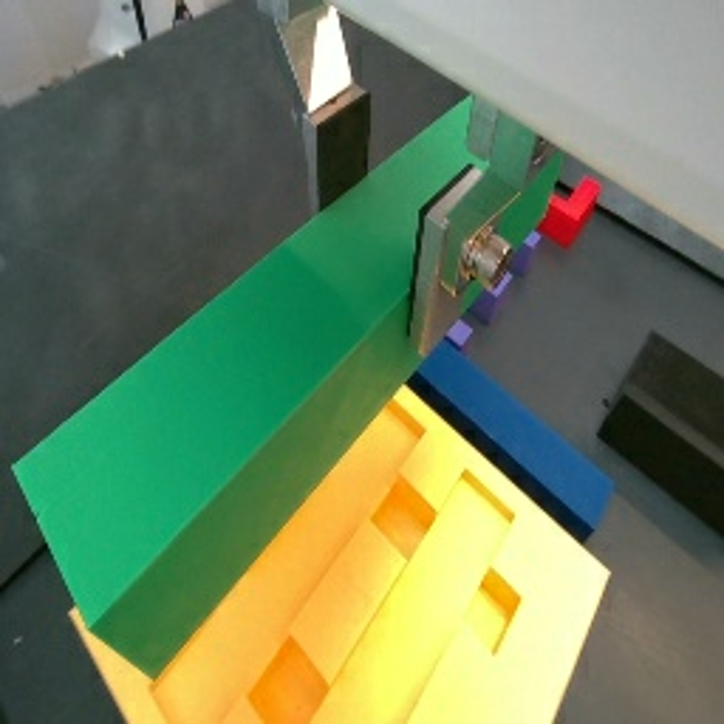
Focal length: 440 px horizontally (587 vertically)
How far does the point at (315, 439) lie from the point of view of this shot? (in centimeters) Depth: 13.3 centimeters.
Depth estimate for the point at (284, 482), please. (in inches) 5.1 inches, roughly.
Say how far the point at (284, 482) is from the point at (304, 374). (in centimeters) ~2.5 centimeters
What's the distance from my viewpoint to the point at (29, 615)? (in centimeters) That's 30.3 centimeters.
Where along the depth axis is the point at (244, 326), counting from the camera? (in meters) About 0.130 meters from the camera.
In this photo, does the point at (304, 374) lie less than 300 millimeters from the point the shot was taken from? Yes.
